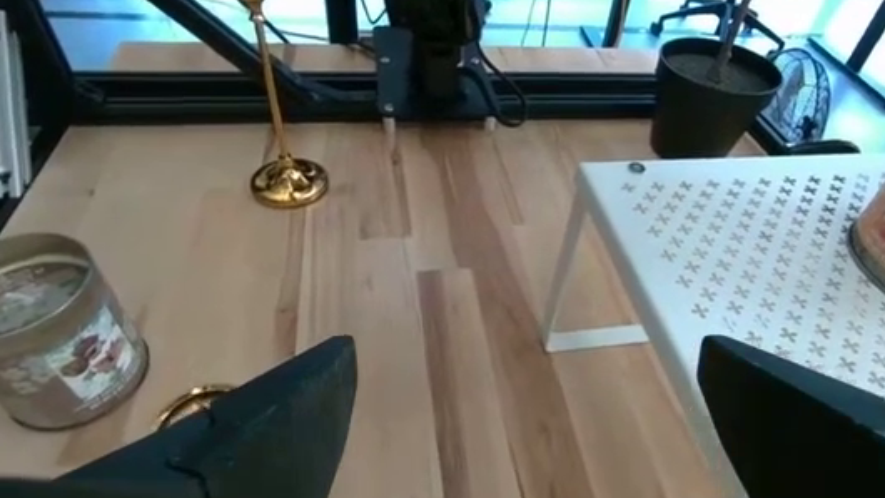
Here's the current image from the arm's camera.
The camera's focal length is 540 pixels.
Input: what's the side-to-side gap from the fingers to the gold holder at column 289, row 179
Report lengths in cm.
Output: left by 18.7
Input: The gold holder at column 289, row 179: how far in front of the fingers, along the direction the hand points (cm)? Number only.
Output: 37.5
Input: What lateral correction lines the TCP up with the candle jar at column 40, row 338 (cm)?
Output: left by 23.7
Input: How far ahead, along the approach direction, is the candle jar at column 40, row 338 from the gripper fingers (cm)? Number only.
Output: 14.2
